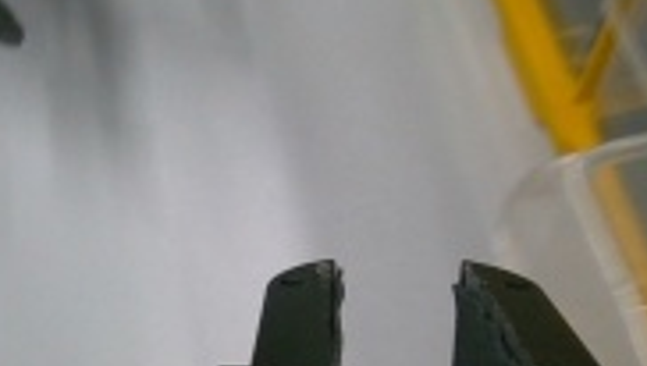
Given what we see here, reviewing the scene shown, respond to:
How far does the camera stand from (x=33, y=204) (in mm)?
355

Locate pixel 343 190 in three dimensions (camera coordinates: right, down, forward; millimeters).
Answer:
(9, 4, 357)

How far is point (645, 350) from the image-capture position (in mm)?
110

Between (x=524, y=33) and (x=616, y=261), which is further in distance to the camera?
(x=524, y=33)

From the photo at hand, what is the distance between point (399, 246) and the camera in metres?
0.34

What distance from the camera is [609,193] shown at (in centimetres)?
13.5

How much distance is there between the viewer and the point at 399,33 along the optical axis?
0.41m

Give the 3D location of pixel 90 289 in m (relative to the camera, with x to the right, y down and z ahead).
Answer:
(-0.101, 0.047, 0.332)

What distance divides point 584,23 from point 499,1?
6.0cm

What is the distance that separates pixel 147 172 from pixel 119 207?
0.02 m

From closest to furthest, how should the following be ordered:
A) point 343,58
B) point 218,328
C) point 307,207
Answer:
point 218,328 < point 307,207 < point 343,58

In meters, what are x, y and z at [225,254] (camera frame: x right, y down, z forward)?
(-0.043, 0.032, 0.340)

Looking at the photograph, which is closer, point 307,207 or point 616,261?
point 616,261

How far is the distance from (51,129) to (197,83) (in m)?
0.07

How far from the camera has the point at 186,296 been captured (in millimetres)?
329

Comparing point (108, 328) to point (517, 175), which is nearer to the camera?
point (108, 328)

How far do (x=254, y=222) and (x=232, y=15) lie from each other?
12.4 centimetres

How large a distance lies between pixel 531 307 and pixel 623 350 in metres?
0.03

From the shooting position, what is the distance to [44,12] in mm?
417

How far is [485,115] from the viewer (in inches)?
14.83

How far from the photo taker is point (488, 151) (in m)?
0.37

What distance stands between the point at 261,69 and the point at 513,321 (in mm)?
321

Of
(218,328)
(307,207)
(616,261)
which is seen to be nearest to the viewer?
(616,261)
